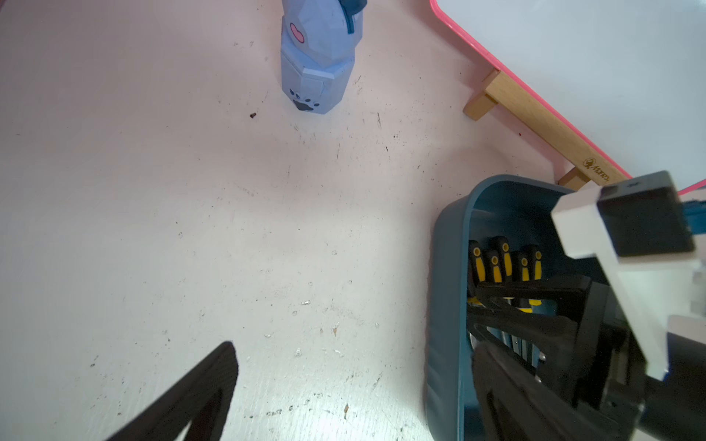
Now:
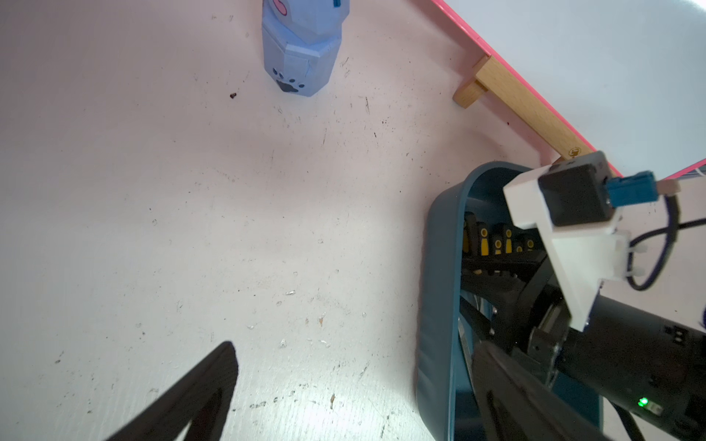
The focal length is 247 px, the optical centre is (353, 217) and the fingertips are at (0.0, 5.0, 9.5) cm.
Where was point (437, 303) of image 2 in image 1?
[445, 319]
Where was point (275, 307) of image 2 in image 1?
[291, 316]
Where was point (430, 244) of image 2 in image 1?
[436, 256]
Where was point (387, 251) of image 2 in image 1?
[398, 263]
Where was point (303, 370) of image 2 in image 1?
[318, 379]
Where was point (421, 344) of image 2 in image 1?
[430, 359]
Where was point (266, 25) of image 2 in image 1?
[284, 51]
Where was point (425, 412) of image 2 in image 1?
[435, 428]
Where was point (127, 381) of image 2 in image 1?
[153, 385]
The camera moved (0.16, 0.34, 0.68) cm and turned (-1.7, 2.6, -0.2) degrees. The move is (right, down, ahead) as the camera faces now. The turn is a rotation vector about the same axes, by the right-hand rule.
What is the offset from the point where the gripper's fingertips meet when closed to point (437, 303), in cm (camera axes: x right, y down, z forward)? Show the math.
Match in image 1: (445, 319)
Lens distortion: small
Without the rotation = (445, 319) rotated by (1.7, -2.6, 0.2) degrees = (431, 309)
Disparity in x = 431 - 437 = -6 px, too small to triangulate
Estimated depth ≈ 20.5 cm
Right of the camera ≈ 7.0 cm
Down from the camera ≈ 6.7 cm
Offset = (right, down, depth) - fingertips = (7.0, 6.7, 20.5) - (0.0, 5.0, 9.5) = (7.0, 1.7, 11.0) cm
If I closed now, would that point be between the fingertips? no
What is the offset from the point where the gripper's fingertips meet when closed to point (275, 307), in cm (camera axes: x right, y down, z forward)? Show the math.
Match in image 1: (291, 316)
Lens distortion: small
Without the rotation = (291, 316) rotated by (1.7, -2.6, 0.2) degrees = (279, 309)
Disparity in x = 279 - 275 = 4 px, too small to triangulate
Estimated depth ≈ 20.1 cm
Right of the camera ≈ -6.3 cm
Down from the camera ≈ 6.8 cm
Offset = (right, down, depth) - fingertips = (-6.3, 6.8, 20.1) - (0.0, 5.0, 9.5) = (-6.3, 1.8, 10.6) cm
If I closed now, would that point be between the fingertips? no
